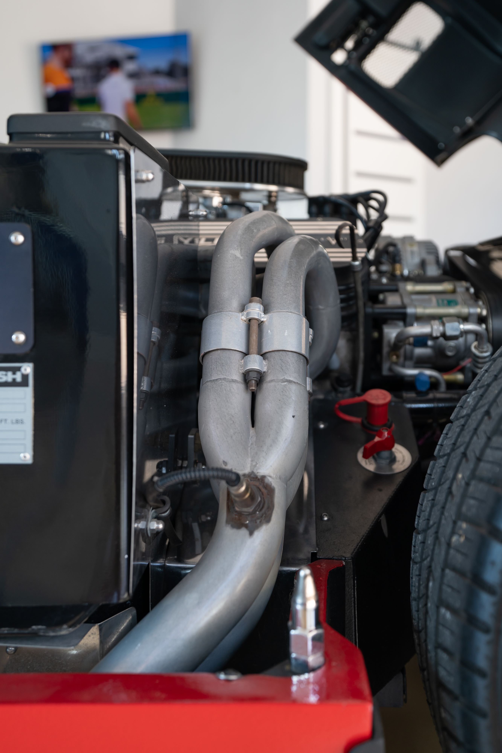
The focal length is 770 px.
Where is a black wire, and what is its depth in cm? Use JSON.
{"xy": [196, 477], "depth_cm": 72.9}
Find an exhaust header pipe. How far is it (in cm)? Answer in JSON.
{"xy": [244, 444], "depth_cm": 82.6}
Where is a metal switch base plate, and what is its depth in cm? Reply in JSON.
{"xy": [387, 467], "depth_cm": 102.0}
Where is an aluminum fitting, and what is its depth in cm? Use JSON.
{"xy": [305, 626], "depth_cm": 65.1}
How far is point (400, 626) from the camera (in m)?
0.980
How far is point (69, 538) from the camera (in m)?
0.742
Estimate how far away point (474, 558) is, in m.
0.692
